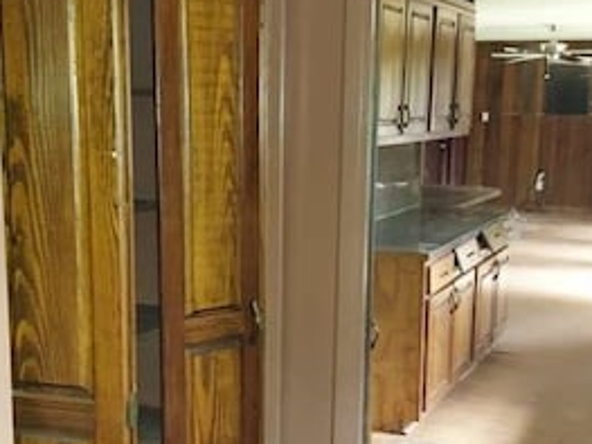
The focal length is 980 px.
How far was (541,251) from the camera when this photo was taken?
9849mm

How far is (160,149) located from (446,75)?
148 inches

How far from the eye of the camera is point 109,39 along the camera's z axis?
161 centimetres

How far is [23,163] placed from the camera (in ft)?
5.42

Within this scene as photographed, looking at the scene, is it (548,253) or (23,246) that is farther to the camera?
(548,253)

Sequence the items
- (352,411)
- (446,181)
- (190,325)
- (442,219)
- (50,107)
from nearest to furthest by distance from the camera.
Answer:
1. (50,107)
2. (190,325)
3. (352,411)
4. (442,219)
5. (446,181)

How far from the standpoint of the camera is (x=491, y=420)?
4.76 metres

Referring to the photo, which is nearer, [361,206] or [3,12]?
[3,12]

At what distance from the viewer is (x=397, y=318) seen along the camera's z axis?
446 cm

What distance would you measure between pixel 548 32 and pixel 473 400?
737 cm

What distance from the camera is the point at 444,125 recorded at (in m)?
5.77

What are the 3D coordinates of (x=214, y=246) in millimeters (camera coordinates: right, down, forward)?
(-196, 62, 2368)

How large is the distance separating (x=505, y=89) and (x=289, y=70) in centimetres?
1044

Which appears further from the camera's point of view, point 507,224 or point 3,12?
point 507,224

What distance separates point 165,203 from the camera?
2238 millimetres

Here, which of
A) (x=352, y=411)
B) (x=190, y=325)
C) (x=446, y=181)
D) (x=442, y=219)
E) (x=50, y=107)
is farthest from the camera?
(x=446, y=181)

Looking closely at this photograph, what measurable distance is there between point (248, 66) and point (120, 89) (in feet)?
2.57

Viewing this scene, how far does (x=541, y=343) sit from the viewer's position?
6215 mm

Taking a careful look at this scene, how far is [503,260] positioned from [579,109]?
709 cm

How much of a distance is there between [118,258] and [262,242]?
0.85 m

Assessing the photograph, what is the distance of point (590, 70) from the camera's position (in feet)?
40.8

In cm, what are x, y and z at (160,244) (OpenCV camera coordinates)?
(-31, 5, 226)

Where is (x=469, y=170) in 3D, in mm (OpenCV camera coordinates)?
(2267, -665, 12895)
